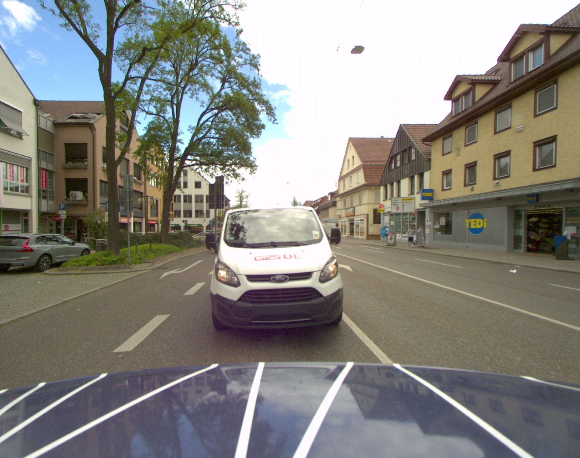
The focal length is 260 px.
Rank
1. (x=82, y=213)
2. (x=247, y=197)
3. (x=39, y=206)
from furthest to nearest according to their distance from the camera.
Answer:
(x=247, y=197) → (x=82, y=213) → (x=39, y=206)

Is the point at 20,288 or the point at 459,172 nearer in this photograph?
the point at 20,288

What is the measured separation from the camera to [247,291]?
3.21m

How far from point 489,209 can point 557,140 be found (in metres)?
4.65

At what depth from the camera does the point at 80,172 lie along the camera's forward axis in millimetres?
22324

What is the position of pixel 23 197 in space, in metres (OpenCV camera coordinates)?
(-19.99, -2.37, 17.61)

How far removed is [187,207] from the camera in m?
57.0

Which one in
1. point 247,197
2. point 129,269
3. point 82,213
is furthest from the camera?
point 247,197

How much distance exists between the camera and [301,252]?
3871 millimetres

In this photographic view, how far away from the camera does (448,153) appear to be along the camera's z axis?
21.1 m

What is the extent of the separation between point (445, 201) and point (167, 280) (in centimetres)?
1901

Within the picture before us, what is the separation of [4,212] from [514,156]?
34881mm

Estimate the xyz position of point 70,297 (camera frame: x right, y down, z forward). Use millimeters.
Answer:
(-5922, 1842, 6432)

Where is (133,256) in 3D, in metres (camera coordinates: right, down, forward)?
(-7.67, 1.37, 12.00)

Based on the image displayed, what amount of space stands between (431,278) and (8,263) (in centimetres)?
1544

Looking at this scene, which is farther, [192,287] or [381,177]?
[381,177]

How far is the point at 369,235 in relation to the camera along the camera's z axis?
35.3 metres

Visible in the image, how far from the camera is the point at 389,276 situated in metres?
8.94

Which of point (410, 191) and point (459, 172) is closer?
point (459, 172)

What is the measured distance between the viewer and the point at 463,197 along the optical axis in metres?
19.4

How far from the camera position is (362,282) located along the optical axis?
804 cm

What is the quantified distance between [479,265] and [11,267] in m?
19.6

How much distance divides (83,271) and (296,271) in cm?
1033
